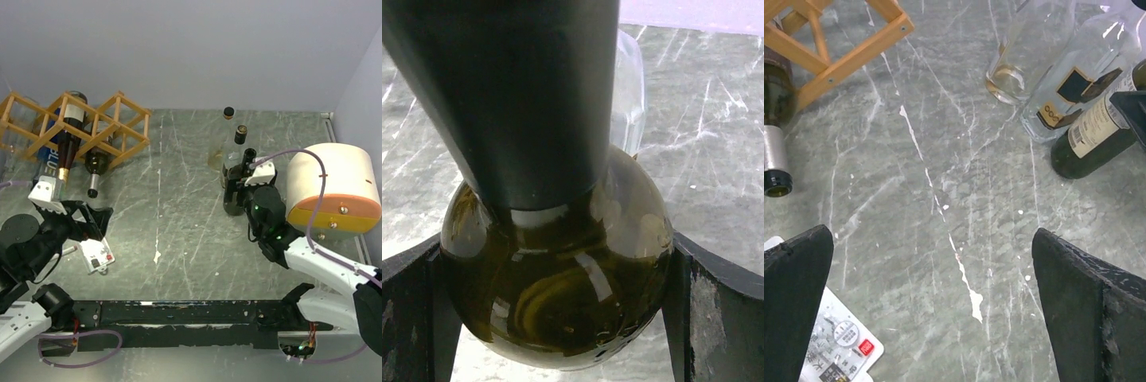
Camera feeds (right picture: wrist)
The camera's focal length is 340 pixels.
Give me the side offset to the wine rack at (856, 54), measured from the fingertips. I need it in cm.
left 9.5 centimeters
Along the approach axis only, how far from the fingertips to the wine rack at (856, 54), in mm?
approx. 275 millimeters
